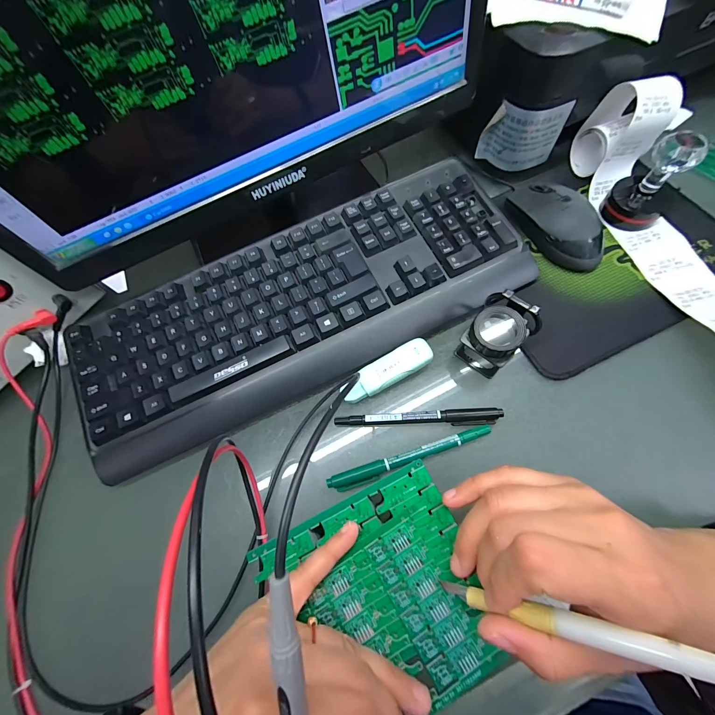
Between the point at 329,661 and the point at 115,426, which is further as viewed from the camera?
the point at 115,426

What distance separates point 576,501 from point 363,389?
6.34 inches

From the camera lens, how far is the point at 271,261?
11.63 inches

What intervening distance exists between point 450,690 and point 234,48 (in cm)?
41.8

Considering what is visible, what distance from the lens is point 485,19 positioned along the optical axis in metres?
0.260

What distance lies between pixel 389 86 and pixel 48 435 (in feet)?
1.483

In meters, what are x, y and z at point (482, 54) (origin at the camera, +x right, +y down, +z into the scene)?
(0.115, -0.279, 0.279)

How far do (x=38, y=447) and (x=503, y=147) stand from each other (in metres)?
0.548

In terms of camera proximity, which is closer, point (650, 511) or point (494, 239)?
point (650, 511)

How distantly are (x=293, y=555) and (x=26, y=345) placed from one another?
32.8 centimetres

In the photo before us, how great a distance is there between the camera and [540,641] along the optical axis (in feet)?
0.443

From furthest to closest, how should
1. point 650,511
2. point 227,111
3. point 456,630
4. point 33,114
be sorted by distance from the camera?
1. point 227,111
2. point 650,511
3. point 33,114
4. point 456,630

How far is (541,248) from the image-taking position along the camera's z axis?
309 mm

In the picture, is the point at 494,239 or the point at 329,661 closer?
the point at 329,661

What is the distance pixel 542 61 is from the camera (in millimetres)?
259

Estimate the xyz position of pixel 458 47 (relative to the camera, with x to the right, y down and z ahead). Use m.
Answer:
(0.090, -0.276, 0.269)

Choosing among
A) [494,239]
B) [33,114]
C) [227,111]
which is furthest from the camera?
[227,111]

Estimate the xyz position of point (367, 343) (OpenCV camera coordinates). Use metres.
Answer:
(0.009, -0.013, 0.285)

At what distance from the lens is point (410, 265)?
0.287 m

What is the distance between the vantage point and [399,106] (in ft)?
0.939

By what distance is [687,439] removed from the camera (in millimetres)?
239

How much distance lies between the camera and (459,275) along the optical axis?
0.947ft

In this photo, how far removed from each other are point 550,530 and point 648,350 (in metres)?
0.226
